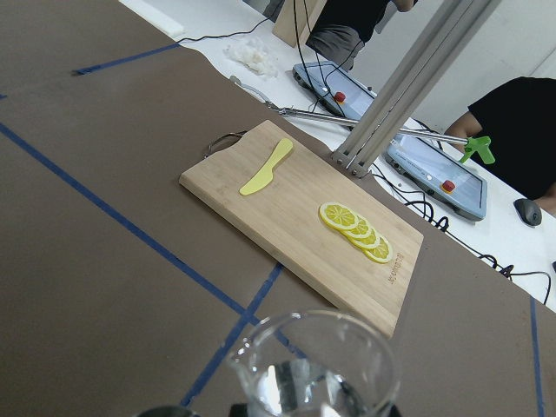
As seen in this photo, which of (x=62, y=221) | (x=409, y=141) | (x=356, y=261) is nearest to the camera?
(x=62, y=221)

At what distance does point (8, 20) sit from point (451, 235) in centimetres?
93.2

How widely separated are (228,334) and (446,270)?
40.6 centimetres

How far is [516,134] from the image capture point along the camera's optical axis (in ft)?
4.943

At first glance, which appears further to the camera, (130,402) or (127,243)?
(127,243)

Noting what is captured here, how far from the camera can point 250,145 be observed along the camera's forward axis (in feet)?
2.017

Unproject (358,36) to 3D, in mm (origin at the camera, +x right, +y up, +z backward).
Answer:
(287, 619, -1452)

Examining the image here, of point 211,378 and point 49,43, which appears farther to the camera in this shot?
point 49,43

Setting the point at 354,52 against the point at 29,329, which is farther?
the point at 354,52

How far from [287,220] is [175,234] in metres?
0.152

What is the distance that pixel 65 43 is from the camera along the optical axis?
61.8cm

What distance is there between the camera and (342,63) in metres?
1.413

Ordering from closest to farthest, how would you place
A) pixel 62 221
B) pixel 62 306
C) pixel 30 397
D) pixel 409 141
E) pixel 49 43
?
pixel 30 397
pixel 62 306
pixel 62 221
pixel 49 43
pixel 409 141

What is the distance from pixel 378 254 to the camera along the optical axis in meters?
0.570

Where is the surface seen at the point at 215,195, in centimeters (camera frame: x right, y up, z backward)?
(-8.1, 1.4, -51.1)

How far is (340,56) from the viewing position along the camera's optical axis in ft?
4.629

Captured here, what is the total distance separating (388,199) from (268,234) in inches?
11.46

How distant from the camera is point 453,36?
547mm

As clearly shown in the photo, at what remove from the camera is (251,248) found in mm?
503

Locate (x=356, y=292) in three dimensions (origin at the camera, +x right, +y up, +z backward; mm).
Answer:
(98, -107, -506)

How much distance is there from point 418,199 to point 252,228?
593 mm

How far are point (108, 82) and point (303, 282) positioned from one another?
0.413m

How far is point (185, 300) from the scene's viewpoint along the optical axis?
0.416 metres
